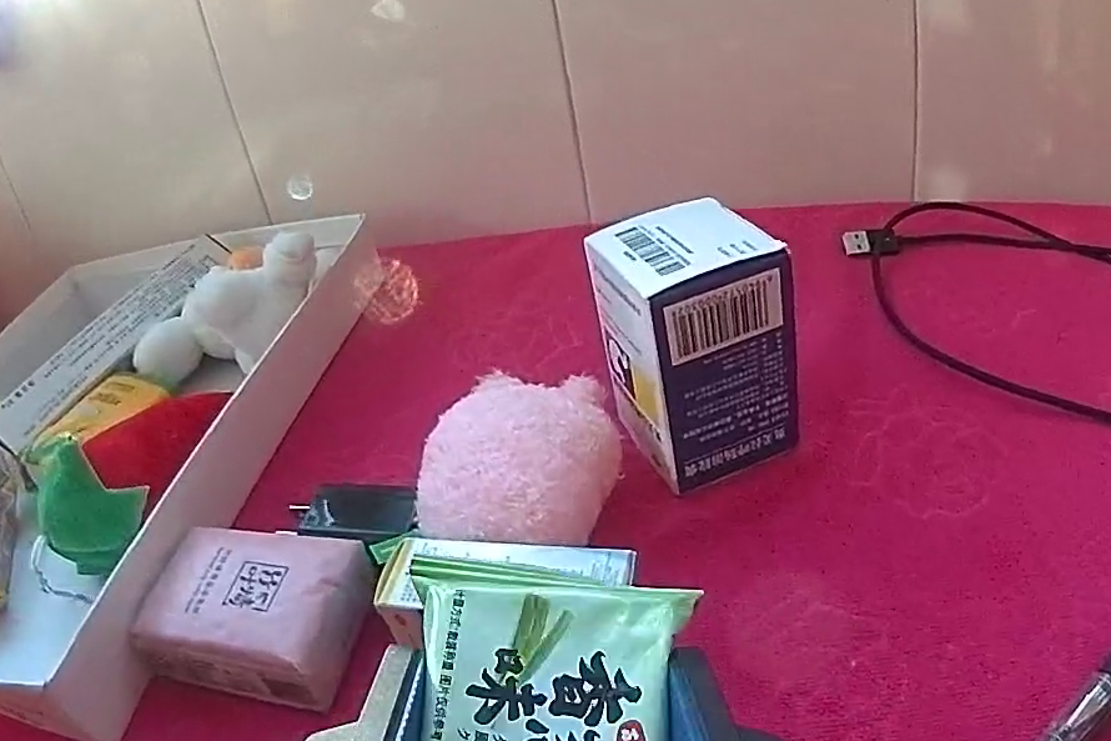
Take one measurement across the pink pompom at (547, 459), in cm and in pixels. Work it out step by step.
True size ≈ 6.3 cm
Edges: (422, 454), (622, 462)
Apparent size = √((622 - 422)² + (462 - 454)²) = 200 px
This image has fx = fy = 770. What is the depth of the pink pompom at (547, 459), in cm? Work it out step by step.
Distance = focal length · true size / apparent size = 770 · 6.3 / 200 = 24.3 cm
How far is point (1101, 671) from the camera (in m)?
0.169
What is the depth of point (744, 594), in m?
0.227
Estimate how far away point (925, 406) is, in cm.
26.9
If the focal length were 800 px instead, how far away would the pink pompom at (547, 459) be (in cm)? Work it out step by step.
Distance = focal length · true size / apparent size = 800 · 6.3 / 200 = 25.2 cm
